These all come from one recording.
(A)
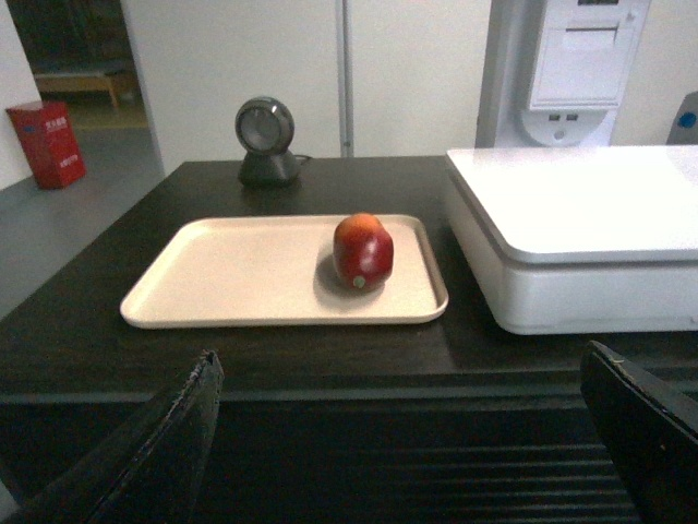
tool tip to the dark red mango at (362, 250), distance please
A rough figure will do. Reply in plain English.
The gap from the gripper tips to the dark red mango at (362, 250) is around 12 inches.
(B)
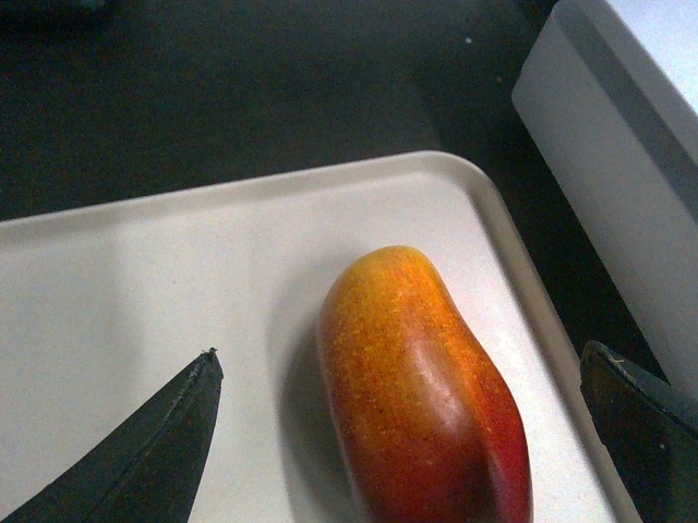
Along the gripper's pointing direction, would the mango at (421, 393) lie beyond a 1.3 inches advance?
no
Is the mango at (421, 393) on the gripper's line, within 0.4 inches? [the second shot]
no
